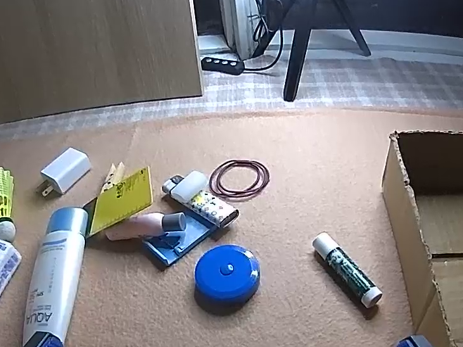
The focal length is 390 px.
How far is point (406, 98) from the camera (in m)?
0.454
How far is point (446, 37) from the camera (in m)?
0.533
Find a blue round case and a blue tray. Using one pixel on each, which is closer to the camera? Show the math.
Blue round case: pixel (227, 278), depth ≈ 29.2 cm
Blue tray: pixel (181, 244), depth ≈ 32.9 cm
Compare the depths: 29.2 < 32.9
Answer: blue round case
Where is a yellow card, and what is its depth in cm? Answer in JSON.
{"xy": [124, 199], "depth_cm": 33.7}
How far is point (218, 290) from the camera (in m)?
0.287
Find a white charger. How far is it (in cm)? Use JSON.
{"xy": [64, 171], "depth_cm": 39.1}
